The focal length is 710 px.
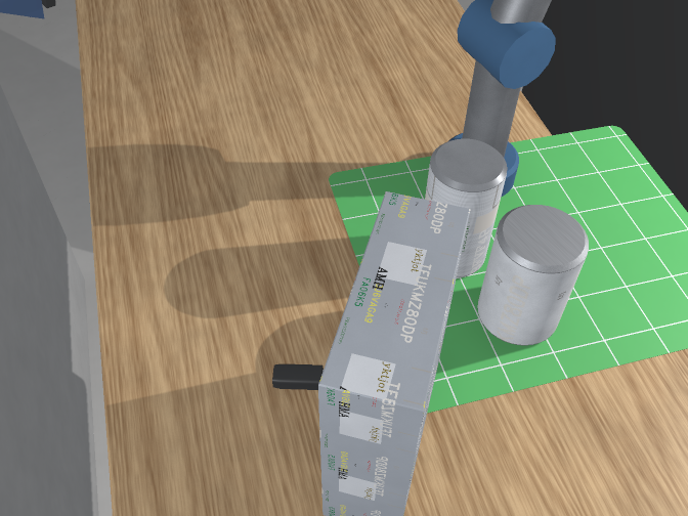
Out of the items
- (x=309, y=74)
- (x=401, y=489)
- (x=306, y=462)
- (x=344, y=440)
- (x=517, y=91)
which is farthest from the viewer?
(x=309, y=74)

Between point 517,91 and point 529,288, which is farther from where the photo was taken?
point 517,91

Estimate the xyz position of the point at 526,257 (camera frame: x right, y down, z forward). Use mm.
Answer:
(143, 0, 551)

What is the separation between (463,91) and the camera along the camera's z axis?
2.842 ft

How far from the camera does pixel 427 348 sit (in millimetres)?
400

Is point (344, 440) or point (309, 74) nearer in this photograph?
point (344, 440)

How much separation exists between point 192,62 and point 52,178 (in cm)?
111.4

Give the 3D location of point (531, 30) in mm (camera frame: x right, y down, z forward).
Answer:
(159, -192, 596)

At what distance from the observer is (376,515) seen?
0.503 metres

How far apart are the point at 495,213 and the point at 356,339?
27.0cm

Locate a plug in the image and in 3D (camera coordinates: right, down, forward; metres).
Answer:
(297, 376), at (-0.038, 0.098, 0.592)

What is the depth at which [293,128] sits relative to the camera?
0.817 m

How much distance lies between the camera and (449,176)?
59.1cm

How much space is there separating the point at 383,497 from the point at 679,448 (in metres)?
0.261

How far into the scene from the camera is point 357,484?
471 millimetres

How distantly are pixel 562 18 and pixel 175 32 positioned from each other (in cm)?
77.6

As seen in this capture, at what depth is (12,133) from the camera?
1.253 m

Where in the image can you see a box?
(387, 356)

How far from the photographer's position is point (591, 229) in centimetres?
72.0

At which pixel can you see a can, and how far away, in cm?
(470,187), 58.6 cm
